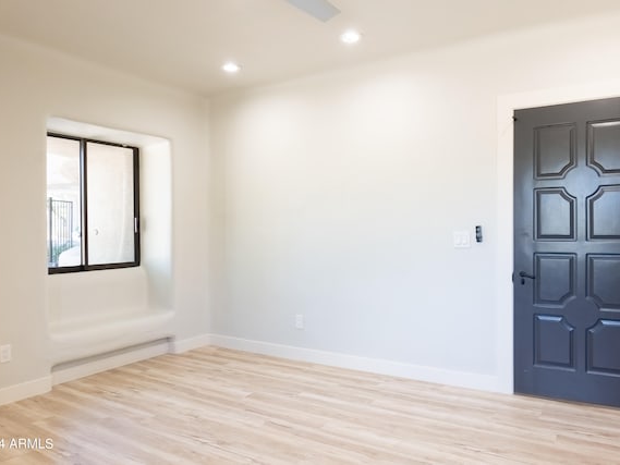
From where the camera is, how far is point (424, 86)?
3.69 m

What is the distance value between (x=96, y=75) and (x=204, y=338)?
2.84 metres

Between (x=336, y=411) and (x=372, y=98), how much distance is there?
8.49ft

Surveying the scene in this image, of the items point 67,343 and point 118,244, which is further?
point 118,244

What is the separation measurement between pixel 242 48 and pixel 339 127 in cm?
108

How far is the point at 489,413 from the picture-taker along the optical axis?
3011 mm

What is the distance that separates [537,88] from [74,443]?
3879mm

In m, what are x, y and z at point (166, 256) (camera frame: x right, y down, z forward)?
(-1.51, 0.25, 4.74)

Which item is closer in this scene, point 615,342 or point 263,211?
point 615,342

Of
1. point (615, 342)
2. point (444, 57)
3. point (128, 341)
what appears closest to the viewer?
point (615, 342)

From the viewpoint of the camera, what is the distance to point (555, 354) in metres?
3.19

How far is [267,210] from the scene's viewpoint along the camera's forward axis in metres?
4.59

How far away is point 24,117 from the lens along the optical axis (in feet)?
11.5

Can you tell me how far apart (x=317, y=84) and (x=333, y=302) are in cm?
207

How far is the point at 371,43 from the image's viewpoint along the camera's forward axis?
351cm

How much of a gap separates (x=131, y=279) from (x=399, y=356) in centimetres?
291

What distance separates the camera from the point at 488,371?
3.42 metres

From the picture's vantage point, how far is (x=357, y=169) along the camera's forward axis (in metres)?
4.01

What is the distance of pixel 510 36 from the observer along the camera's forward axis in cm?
331

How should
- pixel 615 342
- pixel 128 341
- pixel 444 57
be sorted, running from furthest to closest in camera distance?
pixel 128 341
pixel 444 57
pixel 615 342

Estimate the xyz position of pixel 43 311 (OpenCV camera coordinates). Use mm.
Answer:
(-2119, 632, 3622)

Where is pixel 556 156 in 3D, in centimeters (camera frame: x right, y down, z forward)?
(177, -55, 315)

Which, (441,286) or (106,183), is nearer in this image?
(441,286)
